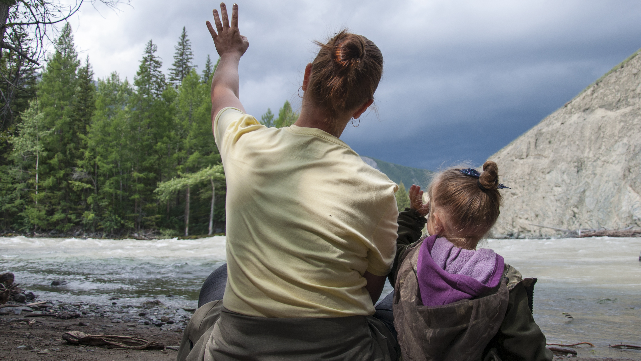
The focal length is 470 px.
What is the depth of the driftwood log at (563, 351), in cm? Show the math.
Opposite edges: (547, 345), (577, 355)
Actual size ≈ 25.7 cm
Size in the image = √((577 - 547)² + (355 - 345)²) = 32 px
Depth = focal length · actual size / size in the image = 470 · 25.7 / 32 = 377.5 cm
